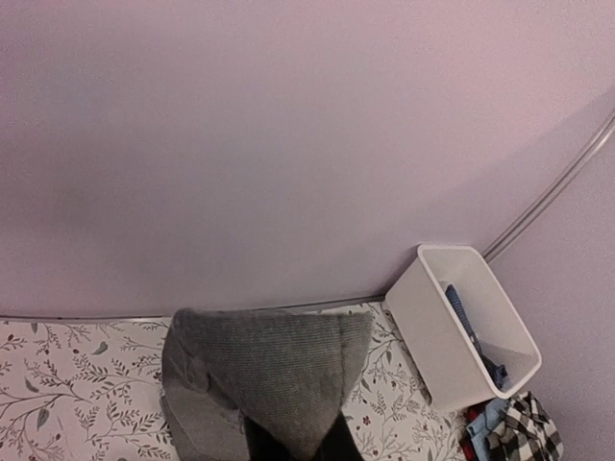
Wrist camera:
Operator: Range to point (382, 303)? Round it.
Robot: 28 in
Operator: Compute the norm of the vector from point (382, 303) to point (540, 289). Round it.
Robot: 18 in
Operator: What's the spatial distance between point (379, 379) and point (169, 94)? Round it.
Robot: 23 in
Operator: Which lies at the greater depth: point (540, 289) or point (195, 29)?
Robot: Point (540, 289)
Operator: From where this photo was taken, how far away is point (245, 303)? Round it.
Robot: 21 in
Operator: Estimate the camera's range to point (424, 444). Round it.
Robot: 19 in
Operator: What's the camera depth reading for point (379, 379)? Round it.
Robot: 22 in
